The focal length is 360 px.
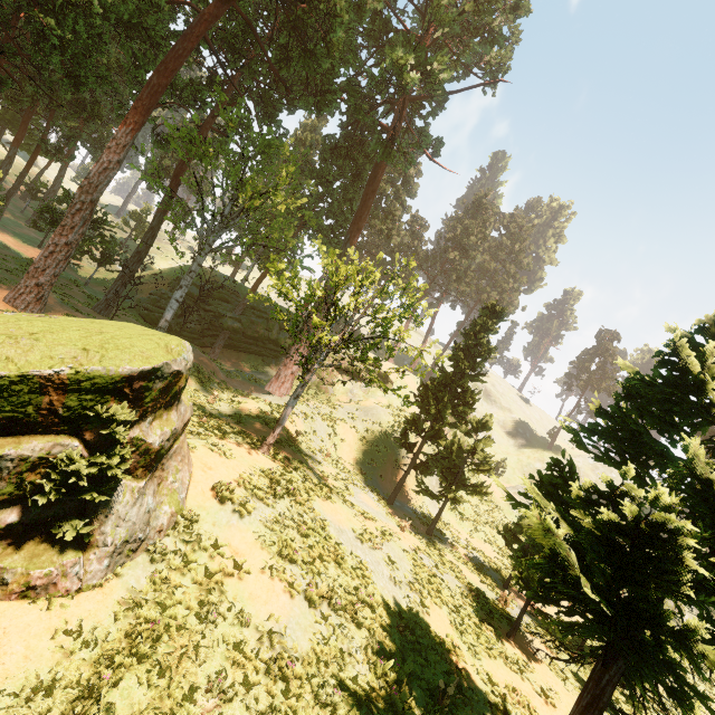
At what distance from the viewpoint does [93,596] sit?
7.24m

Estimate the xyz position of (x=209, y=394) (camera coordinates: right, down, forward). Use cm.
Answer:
(-912, 230, 2202)

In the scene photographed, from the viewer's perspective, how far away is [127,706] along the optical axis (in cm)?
602

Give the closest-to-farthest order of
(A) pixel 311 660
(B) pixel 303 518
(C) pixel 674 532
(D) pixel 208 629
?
(C) pixel 674 532, (D) pixel 208 629, (A) pixel 311 660, (B) pixel 303 518

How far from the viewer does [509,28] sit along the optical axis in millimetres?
33594

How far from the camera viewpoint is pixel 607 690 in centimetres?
700

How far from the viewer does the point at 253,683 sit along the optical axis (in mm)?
7484

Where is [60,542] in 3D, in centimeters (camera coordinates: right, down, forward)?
(-593, 370, 715)

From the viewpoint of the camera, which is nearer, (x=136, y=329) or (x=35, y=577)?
(x=35, y=577)

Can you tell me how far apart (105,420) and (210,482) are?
5068mm

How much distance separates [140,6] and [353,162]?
62.7ft

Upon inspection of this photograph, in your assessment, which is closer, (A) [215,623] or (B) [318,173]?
(A) [215,623]

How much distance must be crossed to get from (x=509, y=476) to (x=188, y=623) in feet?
183

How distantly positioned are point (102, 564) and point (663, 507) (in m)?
10.7

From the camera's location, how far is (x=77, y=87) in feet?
58.9

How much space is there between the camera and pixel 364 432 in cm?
2986

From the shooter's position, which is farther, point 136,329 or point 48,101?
point 48,101

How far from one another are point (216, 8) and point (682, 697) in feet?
101

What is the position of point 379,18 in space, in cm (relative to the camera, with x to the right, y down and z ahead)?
(183, -2856, 3011)

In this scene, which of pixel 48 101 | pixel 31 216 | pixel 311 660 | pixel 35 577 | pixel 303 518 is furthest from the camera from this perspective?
pixel 31 216

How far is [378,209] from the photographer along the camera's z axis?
48500mm

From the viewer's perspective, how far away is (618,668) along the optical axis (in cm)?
706

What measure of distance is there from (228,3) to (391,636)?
3061 centimetres
